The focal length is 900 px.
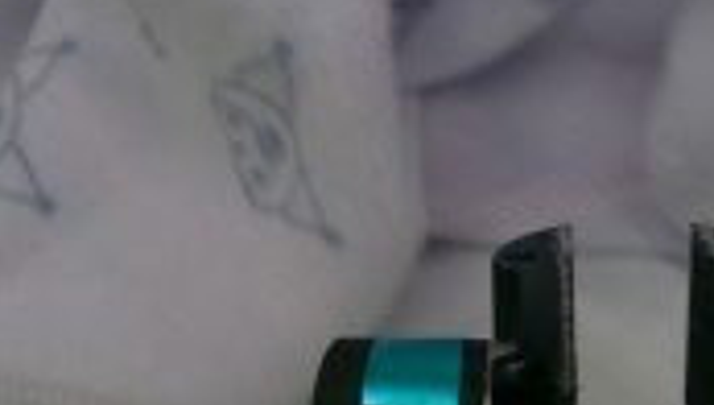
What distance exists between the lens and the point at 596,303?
5.52 inches

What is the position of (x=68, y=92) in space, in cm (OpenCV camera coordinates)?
(-4.6, -1.8, 16.2)

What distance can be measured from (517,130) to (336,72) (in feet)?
0.125

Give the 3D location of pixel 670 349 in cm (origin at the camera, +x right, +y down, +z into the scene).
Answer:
(4.8, 2.2, 13.1)

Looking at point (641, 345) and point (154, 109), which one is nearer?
point (641, 345)

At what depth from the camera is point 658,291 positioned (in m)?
0.139

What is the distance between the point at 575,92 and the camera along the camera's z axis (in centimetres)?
15.1

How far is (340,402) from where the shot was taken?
0.265 ft

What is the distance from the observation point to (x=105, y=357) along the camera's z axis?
15.4cm

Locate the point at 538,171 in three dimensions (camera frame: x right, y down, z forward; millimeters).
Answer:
(32, -5, 155)

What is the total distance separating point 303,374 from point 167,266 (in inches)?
1.21

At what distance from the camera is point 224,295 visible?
0.149m

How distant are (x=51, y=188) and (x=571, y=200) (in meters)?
0.088

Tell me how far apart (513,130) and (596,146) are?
0.015 metres

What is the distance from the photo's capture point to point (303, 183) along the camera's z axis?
0.141 metres

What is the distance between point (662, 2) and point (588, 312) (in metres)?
0.051

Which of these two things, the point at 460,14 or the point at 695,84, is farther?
the point at 460,14

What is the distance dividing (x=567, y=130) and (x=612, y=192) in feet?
0.044

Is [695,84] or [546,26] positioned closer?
[695,84]

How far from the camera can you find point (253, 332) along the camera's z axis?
0.145 m

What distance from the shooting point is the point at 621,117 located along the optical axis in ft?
0.491
